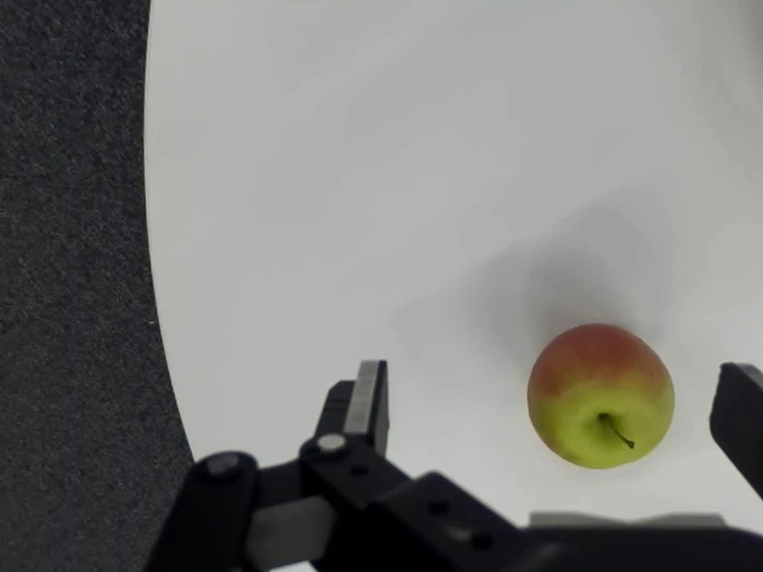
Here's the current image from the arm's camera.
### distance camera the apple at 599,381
260 millimeters

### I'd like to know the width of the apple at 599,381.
64 millimeters

